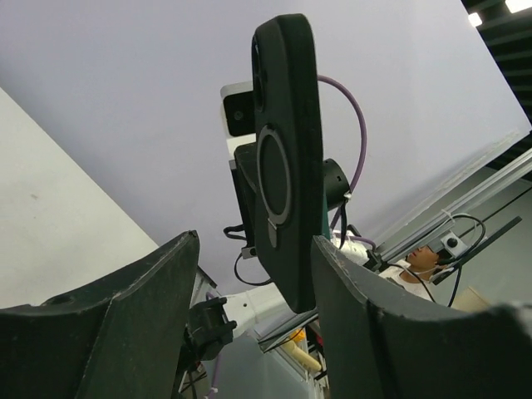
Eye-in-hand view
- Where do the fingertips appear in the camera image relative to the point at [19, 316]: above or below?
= Above.
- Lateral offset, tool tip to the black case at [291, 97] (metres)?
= right: 0.016
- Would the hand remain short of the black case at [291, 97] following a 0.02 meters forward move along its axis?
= Yes.
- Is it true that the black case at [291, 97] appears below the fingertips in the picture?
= No.
